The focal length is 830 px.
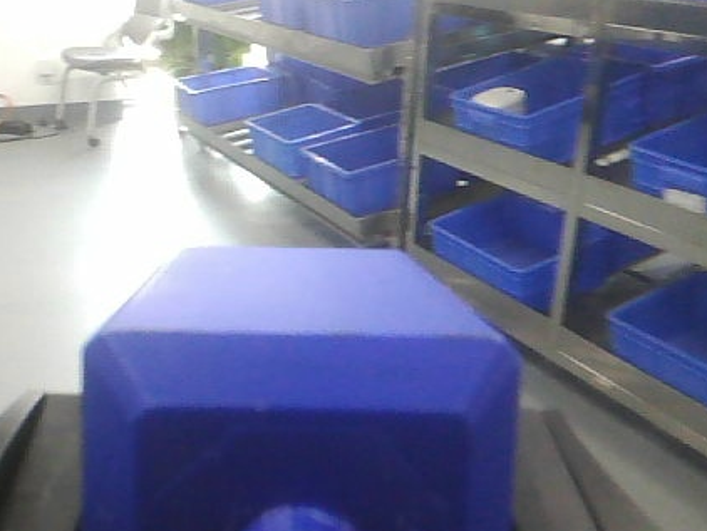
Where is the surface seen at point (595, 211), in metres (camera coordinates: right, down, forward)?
(0.539, -0.120, 1.942)

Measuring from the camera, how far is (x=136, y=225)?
2.884 meters

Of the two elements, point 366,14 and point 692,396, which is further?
point 366,14

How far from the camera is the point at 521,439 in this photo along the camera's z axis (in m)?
0.102

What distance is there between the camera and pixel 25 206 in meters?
2.986

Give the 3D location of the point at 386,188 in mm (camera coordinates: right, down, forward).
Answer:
(99, -239, 2600)

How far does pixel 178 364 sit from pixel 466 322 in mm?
30

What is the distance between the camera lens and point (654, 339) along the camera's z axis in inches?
74.23

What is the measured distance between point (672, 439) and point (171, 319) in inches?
78.88

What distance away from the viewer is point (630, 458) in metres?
1.840

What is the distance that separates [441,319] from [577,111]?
212.8 centimetres

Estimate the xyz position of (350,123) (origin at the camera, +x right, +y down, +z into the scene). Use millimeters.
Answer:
(-11, -512, 3004)

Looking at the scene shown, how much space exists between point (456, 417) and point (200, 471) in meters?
0.023

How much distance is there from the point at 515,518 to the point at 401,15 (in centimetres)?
253.2

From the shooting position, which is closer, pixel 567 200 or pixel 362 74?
pixel 567 200

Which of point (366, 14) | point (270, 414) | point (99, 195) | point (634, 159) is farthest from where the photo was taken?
point (99, 195)

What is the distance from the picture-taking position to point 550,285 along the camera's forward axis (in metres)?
2.173

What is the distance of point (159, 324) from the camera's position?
81mm

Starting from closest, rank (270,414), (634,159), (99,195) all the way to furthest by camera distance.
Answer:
1. (270,414)
2. (634,159)
3. (99,195)

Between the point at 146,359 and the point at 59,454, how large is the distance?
2.8 centimetres

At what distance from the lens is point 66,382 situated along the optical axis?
198.1 cm

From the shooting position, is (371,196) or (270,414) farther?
(371,196)

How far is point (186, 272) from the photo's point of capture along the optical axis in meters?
0.101
